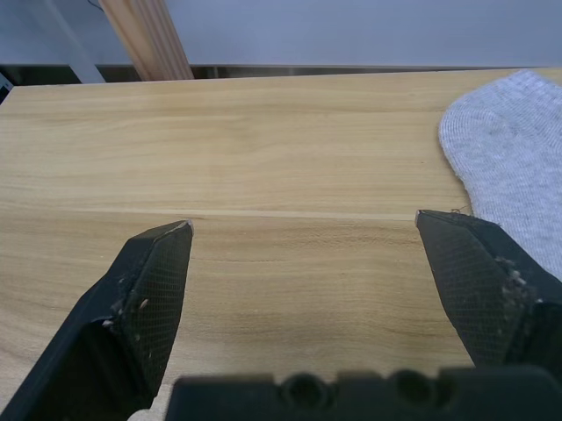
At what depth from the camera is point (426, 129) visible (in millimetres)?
181

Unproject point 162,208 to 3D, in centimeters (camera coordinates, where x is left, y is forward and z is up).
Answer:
(5.9, 17.2, -0.1)

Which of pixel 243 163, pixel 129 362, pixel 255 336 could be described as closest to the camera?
pixel 129 362

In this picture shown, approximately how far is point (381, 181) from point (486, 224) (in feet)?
0.296

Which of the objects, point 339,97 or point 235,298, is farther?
point 339,97

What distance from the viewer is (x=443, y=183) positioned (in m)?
0.161

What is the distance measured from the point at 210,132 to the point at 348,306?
12.3 centimetres

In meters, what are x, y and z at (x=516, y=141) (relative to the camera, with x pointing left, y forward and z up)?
(-0.114, 0.164, 0.031)

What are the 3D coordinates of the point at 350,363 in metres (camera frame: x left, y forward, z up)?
(-0.026, 0.126, -0.059)

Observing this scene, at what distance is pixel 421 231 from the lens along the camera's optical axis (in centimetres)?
10.6

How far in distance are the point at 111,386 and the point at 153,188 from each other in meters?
0.130

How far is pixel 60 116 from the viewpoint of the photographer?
226 mm

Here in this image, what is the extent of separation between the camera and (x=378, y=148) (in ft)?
0.583

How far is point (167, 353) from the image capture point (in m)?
0.079

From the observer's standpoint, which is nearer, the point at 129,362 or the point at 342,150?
the point at 129,362

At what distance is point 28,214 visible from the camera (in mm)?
183

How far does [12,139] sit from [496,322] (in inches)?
10.73

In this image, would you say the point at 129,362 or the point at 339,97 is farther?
the point at 339,97

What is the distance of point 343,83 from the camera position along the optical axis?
208 mm

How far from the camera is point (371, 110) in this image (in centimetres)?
19.3

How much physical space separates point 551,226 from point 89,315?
0.542ft

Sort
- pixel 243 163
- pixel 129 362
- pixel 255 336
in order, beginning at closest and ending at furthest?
pixel 129 362
pixel 255 336
pixel 243 163

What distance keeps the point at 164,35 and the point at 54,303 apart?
0.188 m
